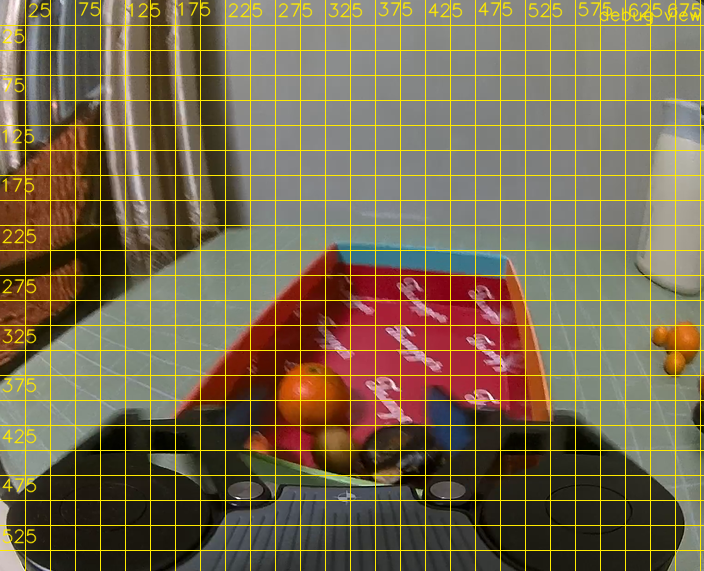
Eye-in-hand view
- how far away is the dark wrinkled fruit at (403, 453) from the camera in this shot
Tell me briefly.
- 14.5 cm.
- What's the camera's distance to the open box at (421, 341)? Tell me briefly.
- The open box at (421, 341) sits about 28.0 cm away.
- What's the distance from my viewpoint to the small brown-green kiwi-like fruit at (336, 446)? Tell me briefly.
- The depth is 15.6 cm.
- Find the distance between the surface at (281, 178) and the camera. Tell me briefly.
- Looks like 62.5 cm.
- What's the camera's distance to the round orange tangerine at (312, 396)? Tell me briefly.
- Estimated at 18.5 cm.
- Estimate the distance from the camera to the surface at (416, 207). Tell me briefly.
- Roughly 56.0 cm.
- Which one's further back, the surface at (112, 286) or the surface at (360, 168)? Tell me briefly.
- The surface at (112, 286), by depth.
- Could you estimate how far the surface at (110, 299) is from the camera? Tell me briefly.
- That's 67.2 cm.
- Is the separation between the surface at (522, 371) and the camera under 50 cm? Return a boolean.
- true
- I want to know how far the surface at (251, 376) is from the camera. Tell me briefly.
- Looks like 20.1 cm.
